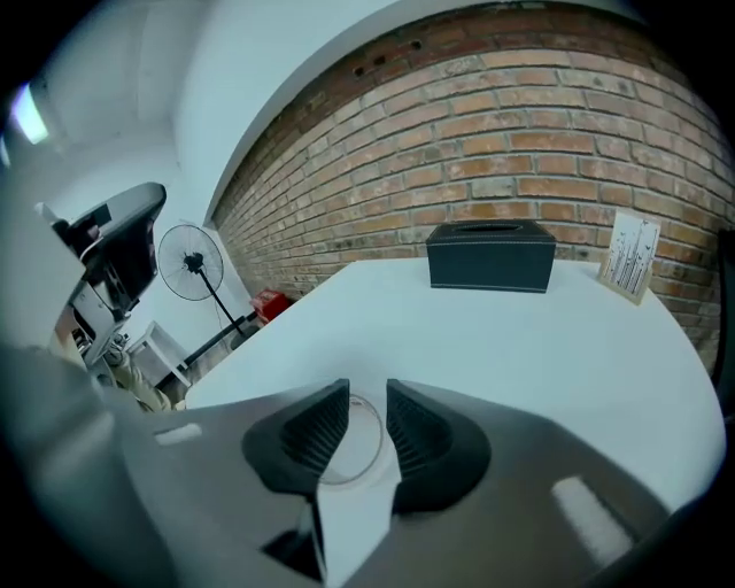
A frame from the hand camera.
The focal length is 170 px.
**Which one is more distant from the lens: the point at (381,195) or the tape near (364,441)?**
The point at (381,195)

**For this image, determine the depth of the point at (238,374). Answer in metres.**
0.261 m

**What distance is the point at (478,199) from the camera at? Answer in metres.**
0.409 m

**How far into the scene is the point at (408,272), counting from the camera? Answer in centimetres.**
43.0 cm

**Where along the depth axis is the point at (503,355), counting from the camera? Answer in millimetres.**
170 mm

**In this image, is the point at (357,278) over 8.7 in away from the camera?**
Yes

